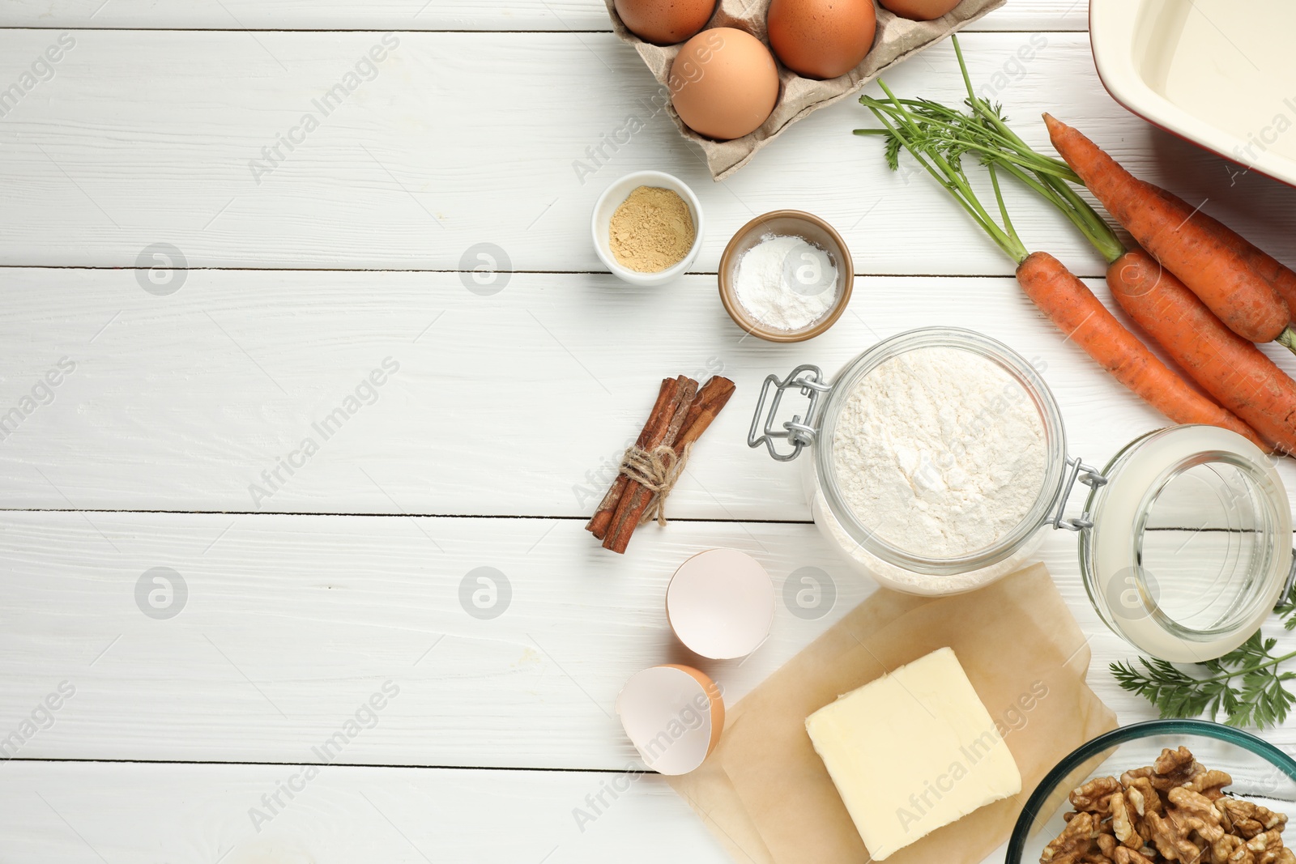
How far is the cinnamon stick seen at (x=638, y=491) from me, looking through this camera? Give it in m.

approximately 0.473 m

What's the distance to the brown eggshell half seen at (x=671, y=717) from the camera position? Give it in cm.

approximately 46.5 cm

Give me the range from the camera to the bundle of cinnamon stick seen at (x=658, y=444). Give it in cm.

approximately 47.4 cm

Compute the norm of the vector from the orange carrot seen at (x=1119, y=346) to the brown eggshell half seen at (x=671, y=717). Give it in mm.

approximately 264 mm

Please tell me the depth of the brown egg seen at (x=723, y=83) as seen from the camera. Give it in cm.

approximately 44.4 cm

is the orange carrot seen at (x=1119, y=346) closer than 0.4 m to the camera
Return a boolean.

false

